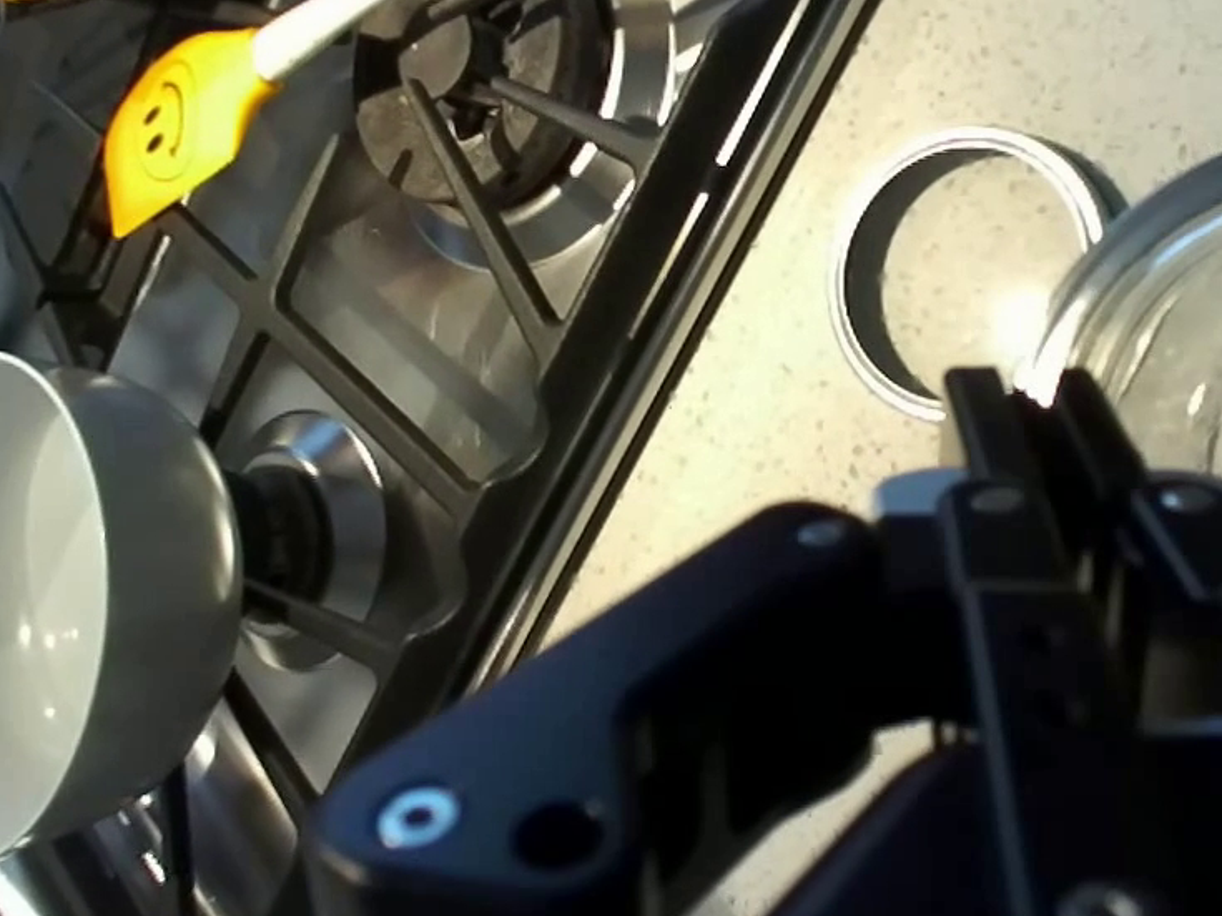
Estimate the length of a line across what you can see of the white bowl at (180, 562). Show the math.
True span ≈ 16.1 cm
Edge pixels: (9, 853), (69, 370)
Span in pixels = √((69 − 9)² + (853 − 370)²) = 487 px
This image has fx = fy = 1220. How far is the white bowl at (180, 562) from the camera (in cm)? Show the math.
Distance = focal length × true span / span in pixels = 1220 × 16.1 / 487 = 40.3 cm
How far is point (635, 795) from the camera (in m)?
0.093
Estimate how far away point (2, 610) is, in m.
0.492
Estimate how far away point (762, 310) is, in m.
0.401
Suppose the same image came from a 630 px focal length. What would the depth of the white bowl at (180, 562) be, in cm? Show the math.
Distance = focal length × true span / span in pixels = 630 × 16.1 / 487 = 20.8 cm
